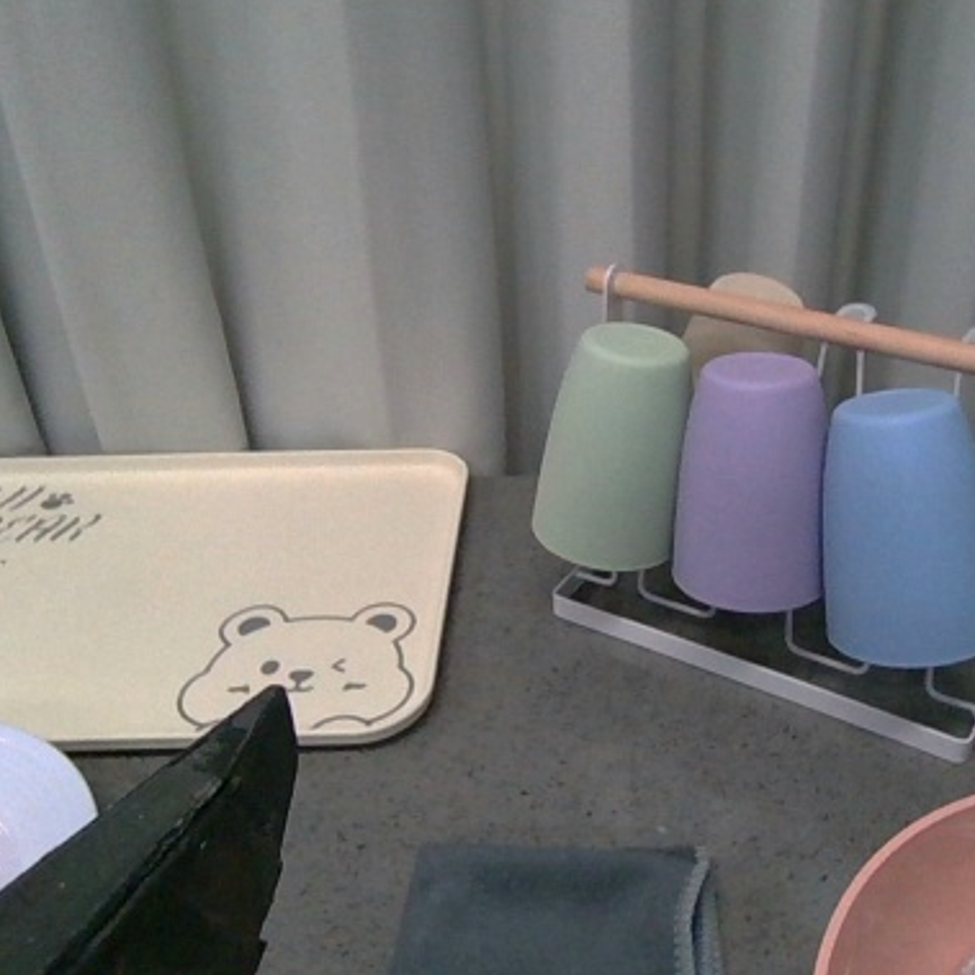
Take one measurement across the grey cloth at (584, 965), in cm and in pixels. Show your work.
True size ≈ 12.3 cm
Endpoints: (392, 965), (721, 965)
Size in pixels = 721 - 392 = 329 px
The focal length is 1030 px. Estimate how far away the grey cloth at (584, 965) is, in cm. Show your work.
Depth = focal length × true size / size in pixels = 1030 × 12.3 / 329 = 38.5 cm
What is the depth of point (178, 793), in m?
0.081
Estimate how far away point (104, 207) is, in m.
0.617
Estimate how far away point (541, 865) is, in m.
0.414
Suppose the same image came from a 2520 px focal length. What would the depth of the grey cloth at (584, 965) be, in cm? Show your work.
Depth = focal length × true size / size in pixels = 2520 × 12.3 / 329 = 94.2 cm
